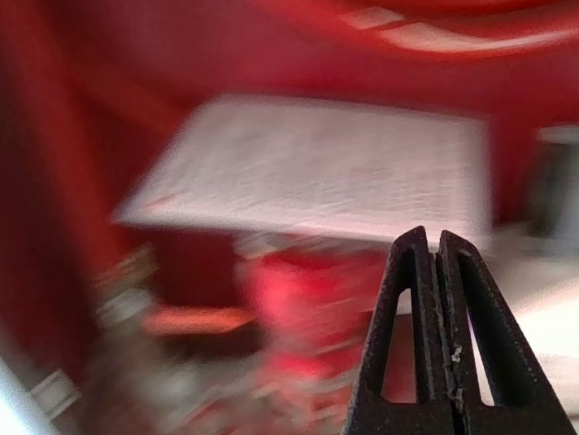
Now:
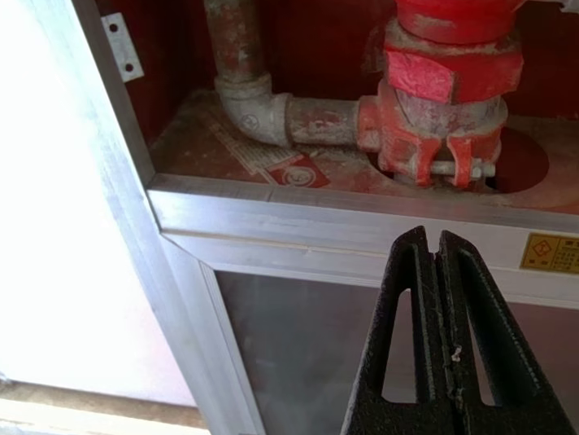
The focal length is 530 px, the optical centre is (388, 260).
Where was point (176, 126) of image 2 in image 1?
[93, 388]
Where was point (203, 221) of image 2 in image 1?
out of view
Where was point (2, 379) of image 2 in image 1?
out of view
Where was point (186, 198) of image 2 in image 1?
out of view
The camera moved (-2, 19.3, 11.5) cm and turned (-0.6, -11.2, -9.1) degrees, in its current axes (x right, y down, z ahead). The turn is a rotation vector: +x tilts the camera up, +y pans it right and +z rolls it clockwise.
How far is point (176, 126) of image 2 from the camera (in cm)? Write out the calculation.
Match in image 1: (93, 388)
Lens distortion: small
Corrected for the turn = (93, 388) rotated by (0.6, 11.2, 9.1) degrees = (203, 335)
Shift in y = 335 - 126 = 209 px
Pixels from centre = 335 - 260 = 75 px
Depth = (focal length * move down - pixels from centre * move ahead) / shift = (530 * 19.3 - 75 * 11.5) / 209 = (10229 - 862.5) / 209 = 9366.5 / 209 = 44.8 cm
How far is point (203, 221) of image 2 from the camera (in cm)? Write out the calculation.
Match in image 1: out of view, so can't triangulate
Depth by eye ~ 37.6 cm
